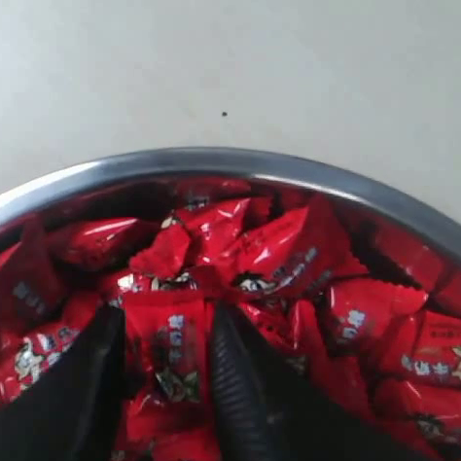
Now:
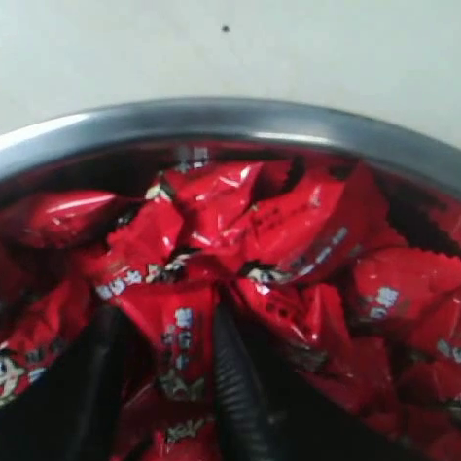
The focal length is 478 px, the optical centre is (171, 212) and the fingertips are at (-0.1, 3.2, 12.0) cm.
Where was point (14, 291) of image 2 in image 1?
[53, 297]
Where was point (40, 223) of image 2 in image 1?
[79, 242]
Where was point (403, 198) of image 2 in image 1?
[361, 236]
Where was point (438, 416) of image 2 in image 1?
[409, 429]
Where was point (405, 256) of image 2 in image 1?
[368, 284]
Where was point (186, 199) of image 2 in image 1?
[193, 228]
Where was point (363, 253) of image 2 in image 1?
[334, 279]
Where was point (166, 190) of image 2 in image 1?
[177, 221]
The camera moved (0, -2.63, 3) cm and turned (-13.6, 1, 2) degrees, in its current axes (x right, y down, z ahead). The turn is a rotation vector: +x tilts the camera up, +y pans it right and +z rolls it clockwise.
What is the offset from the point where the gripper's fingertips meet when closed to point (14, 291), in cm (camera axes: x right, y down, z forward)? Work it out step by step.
Match in image 1: (53, 297)
Lens distortion: small
Corrected for the turn = (53, 297) rotated by (13.6, -1, -2) degrees = (47, 187)
Shift in y = 187 - 291 = -104 px
Pixels from centre = 187 - 212 = -25 px
Depth = (focal length * move down - pixels from centre * move ahead) / shift = (478 * (-2.63) - (-25) * 3) / (-104) = (-1257.14 - (-75)) / (-104) = -1182.14 / (-104) = 11.4 cm
Right of the camera = (x - centre x) * depth / focal length = (14 - 171) * 11.4 / 478 = -3.7 cm
Down from the camera = (y - centre y) * depth / focal length = (291 - 212) * 11.4 / 478 = 1.9 cm
From the fingertips = (right, down, depth) - fingertips = (-3.7, 1.9, 11.4) - (-0.1, 3.2, 12.0) = (-3.6, -1.3, -0.6) cm
If I closed now, would that point be between the fingertips? maybe
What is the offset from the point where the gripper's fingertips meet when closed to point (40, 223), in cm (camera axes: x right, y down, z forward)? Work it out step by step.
Match in image 1: (79, 242)
Lens distortion: small
Corrected for the turn = (79, 242) rotated by (13.6, -1, -2) degrees = (68, 131)
Shift in y = 131 - 223 = -92 px
Pixels from centre = 131 - 212 = -81 px
Depth = (focal length * move down - pixels from centre * move ahead) / shift = (478 * (-2.63) - (-81) * 3) / (-92) = (-1257.14 - (-243)) / (-92) = -1014.14 / (-92) = 11.0 cm
Right of the camera = (x - centre x) * depth / focal length = (40 - 171) * 11.0 / 478 = -3.0 cm
Down from the camera = (y - centre y) * depth / focal length = (223 - 212) * 11.0 / 478 = 0.3 cm
From the fingertips = (right, down, depth) - fingertips = (-3.0, 0.3, 11.0) - (-0.1, 3.2, 12.0) = (-2.9, -2.9, -1.0) cm
If I closed now, would that point be between the fingertips? no
